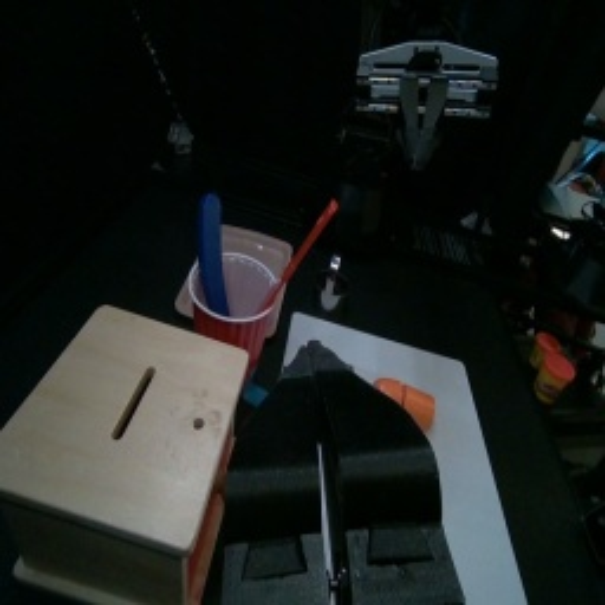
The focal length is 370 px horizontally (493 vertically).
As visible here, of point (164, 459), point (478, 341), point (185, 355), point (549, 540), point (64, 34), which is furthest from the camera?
point (478, 341)

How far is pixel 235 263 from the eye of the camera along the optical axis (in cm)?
43.1

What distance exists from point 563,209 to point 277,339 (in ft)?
3.25

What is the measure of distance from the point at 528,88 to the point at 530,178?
0.16m

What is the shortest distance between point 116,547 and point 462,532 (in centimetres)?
32.0

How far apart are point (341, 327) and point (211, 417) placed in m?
0.30

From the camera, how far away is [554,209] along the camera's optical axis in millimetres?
1039

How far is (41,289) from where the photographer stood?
1.600 ft

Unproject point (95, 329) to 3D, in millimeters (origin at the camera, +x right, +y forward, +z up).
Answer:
(-172, 313, -15)

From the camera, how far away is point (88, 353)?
0.971 feet

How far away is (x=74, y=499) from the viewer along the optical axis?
223 millimetres

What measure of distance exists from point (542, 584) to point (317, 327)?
0.33 metres

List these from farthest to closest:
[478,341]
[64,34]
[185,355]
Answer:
[478,341]
[64,34]
[185,355]

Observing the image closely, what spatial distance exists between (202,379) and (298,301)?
0.29 metres

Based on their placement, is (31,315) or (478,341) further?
(478,341)

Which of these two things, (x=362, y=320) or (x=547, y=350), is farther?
(x=547, y=350)

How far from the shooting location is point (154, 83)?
72.9cm

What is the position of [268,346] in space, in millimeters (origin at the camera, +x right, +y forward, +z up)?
(-39, 500, -41)

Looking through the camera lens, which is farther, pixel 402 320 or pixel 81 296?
pixel 402 320

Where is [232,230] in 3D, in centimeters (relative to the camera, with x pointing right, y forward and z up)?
(-11.4, 65.5, 10.1)

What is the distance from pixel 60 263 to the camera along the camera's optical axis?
1.701 feet

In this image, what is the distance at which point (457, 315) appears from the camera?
0.63 m

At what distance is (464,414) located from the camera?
0.48 meters
